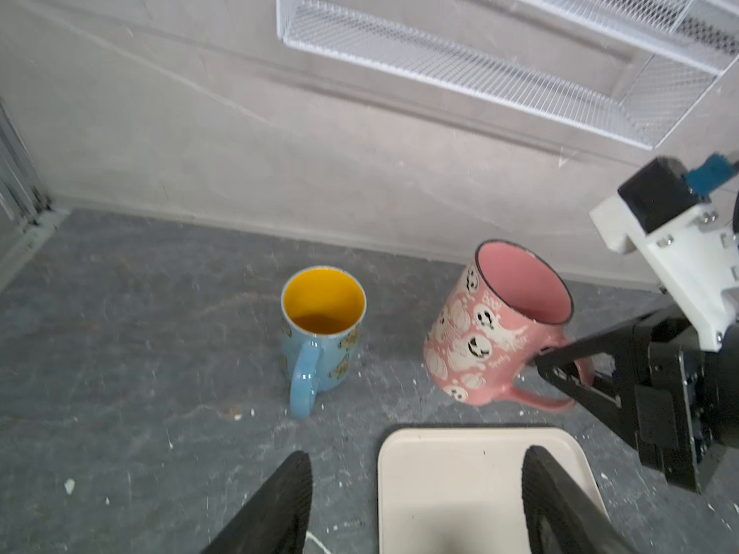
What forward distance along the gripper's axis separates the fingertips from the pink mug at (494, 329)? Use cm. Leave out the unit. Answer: 14.0
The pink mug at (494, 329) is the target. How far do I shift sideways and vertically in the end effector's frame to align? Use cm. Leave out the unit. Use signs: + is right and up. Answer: 5.6, -5.0
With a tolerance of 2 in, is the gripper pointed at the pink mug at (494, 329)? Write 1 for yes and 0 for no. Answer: 0
